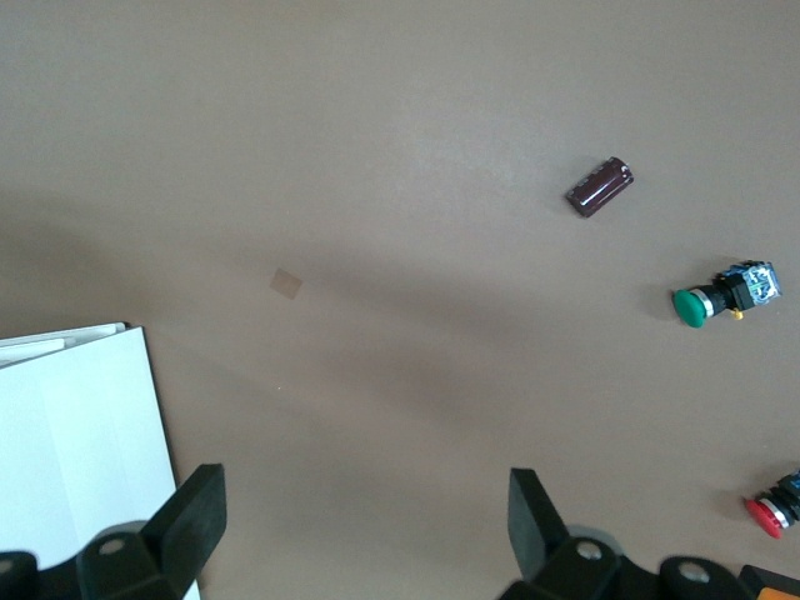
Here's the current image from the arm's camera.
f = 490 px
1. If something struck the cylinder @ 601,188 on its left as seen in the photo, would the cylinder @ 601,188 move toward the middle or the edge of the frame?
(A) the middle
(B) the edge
B
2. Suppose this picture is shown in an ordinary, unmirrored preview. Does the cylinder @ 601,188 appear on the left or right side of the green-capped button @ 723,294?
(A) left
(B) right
A
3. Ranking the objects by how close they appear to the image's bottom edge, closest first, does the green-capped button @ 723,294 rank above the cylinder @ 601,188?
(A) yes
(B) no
A
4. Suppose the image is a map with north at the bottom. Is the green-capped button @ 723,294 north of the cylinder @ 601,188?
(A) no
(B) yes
B
